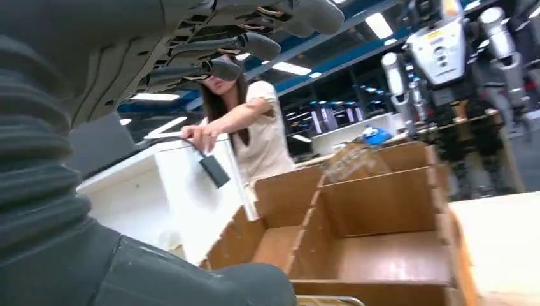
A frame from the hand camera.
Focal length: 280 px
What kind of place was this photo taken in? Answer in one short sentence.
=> It is a large indoor space with bright ceiling lights, like a lab or workshop.
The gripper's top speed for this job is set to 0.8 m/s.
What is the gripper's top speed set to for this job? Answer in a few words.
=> 0.8 m/s
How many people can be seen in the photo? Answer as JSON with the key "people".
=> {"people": 1}
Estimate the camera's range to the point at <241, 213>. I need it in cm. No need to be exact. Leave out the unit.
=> 28
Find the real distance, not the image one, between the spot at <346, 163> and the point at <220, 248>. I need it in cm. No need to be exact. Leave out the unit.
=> 13
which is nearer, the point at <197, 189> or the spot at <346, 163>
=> spot at <346, 163>
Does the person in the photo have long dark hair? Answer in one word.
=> Yes
